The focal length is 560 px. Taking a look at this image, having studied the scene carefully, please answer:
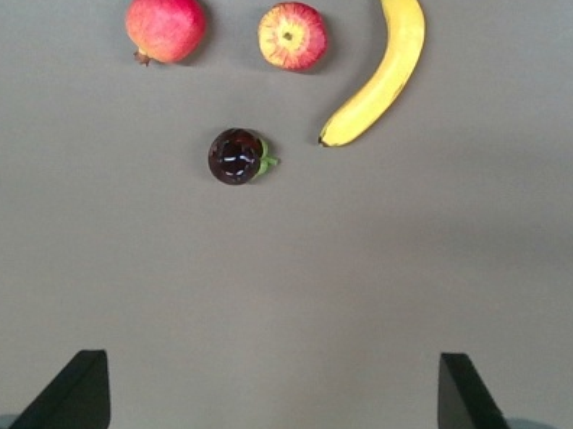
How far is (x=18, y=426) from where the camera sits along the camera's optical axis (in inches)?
4.84

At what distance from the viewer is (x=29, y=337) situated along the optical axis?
0.735 meters

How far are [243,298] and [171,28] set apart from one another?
1.069 feet

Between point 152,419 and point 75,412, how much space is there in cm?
66.3

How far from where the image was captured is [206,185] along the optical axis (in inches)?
25.88

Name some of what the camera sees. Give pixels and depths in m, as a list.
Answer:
- small dark fruit [235, 158]: 0.592 m
- yellow banana [385, 67]: 0.566 m
- plain red round fruit [167, 25]: 0.547 m
- streaked red apple [293, 35]: 0.538 m

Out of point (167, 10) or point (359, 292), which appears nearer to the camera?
point (167, 10)

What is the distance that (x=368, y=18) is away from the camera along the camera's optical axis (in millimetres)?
589

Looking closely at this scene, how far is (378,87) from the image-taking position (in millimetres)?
570

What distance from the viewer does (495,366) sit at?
26.86 inches

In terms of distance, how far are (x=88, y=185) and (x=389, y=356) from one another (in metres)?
0.416

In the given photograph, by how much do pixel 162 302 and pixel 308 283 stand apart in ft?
0.597

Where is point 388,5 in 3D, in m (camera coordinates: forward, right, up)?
(0.557, 0.105, 0.216)

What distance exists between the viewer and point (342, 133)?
1.936ft

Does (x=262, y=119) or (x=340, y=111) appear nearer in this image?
(x=340, y=111)

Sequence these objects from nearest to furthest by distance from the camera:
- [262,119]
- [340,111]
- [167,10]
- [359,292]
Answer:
[167,10] < [340,111] < [262,119] < [359,292]

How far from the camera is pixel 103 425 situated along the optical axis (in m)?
0.157

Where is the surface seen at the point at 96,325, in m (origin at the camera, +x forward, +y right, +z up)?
(0.722, -0.237, -0.138)
